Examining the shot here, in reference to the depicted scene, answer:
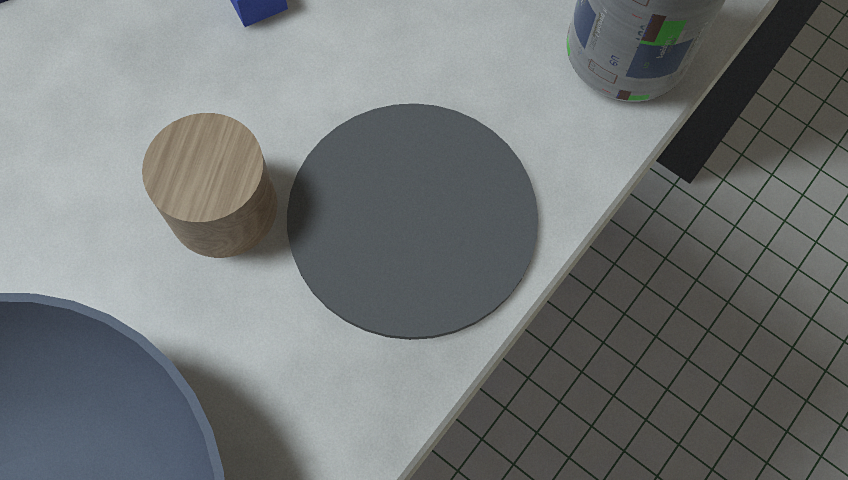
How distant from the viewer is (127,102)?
0.382m

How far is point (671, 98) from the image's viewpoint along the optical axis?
15.23 inches

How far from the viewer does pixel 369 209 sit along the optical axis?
363mm

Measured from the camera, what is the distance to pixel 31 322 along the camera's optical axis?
307 mm

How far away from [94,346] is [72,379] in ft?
0.071

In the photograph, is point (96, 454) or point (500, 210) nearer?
point (96, 454)

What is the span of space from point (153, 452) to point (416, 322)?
0.105 metres

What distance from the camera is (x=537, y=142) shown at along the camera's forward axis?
1.242 ft

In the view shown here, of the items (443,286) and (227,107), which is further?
(227,107)

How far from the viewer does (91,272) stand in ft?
1.167

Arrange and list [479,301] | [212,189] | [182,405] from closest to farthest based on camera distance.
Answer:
[182,405], [212,189], [479,301]

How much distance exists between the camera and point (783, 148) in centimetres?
133.6

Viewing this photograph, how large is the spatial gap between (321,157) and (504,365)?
2.898 feet

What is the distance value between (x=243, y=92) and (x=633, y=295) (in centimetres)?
95.3

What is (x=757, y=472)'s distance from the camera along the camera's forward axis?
1.174 metres

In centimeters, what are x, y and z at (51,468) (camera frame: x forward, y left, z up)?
(32.6, 13.3, -8.2)

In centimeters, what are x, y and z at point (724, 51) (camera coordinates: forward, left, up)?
(39.5, -13.0, 8.2)
